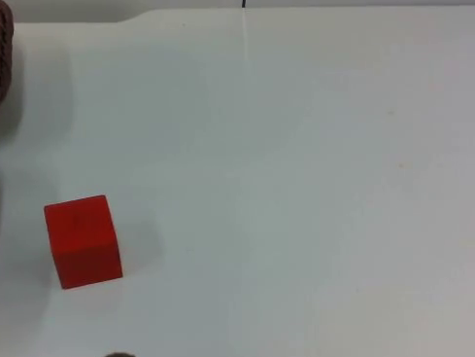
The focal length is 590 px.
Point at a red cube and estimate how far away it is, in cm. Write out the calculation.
Pixel: (82, 241)
Endpoints: (75, 200), (91, 284)
Span in the image = sqrt((91 - 75)^2 + (284 - 200)^2) = 86 px
True span ≈ 6.7 cm
Depth = focal length * true span / span in the image = 590 * 6.7 / 86 = 46.0 cm
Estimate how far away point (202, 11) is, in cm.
72.3
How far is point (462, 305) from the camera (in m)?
0.447
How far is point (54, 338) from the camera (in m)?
0.438
